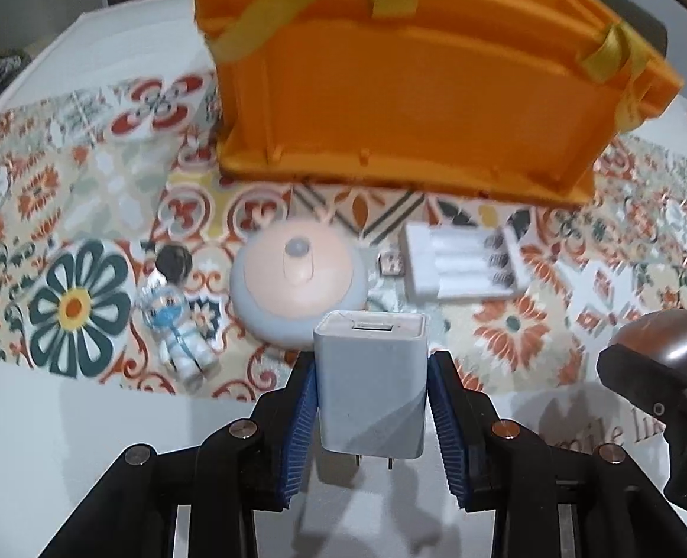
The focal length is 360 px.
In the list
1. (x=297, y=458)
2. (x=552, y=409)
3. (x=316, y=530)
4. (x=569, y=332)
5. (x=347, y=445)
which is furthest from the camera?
(x=569, y=332)

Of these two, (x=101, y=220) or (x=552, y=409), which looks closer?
(x=552, y=409)

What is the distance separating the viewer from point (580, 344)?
0.658ft

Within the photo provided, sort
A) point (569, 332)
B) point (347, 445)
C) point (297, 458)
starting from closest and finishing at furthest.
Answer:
point (297, 458) → point (347, 445) → point (569, 332)

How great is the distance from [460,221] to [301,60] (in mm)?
146

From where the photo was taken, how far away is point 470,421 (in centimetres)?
7.9

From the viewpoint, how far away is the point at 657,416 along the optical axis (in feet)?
0.272

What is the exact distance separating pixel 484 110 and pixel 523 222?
0.312 ft

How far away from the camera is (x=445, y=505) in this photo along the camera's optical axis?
0.156 meters

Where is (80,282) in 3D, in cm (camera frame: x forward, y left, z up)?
(19.3, 17.4, -0.3)

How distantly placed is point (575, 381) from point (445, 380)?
0.153m

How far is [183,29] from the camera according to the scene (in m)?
0.348

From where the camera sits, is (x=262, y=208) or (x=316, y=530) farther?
(x=262, y=208)

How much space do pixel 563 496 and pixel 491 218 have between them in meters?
0.212

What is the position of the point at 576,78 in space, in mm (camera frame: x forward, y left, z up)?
(145, -124, 109)

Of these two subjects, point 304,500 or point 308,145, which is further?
point 308,145

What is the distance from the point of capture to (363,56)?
0.513 ft

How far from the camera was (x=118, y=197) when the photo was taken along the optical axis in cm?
22.5

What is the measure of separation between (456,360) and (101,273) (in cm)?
22.4

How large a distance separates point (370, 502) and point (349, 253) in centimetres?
12.8

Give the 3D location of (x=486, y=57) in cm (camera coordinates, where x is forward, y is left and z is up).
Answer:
(14.6, -6.9, 11.0)

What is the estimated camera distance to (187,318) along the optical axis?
173mm

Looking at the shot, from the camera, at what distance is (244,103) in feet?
0.619
